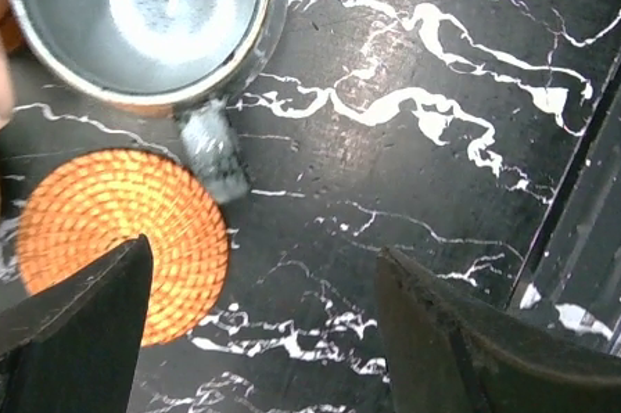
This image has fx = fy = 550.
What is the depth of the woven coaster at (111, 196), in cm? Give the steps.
True span ≈ 10.4 cm
Edges: (31, 195), (222, 282)
Span in the image = √((222 − 31)² + (282 − 195)²) = 210 px
Distance = focal length × true span ÷ span in the image = 550 × 10.4 ÷ 210 = 27.2 cm
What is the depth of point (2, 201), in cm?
27.2
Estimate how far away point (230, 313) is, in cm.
29.4
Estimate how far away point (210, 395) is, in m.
0.30
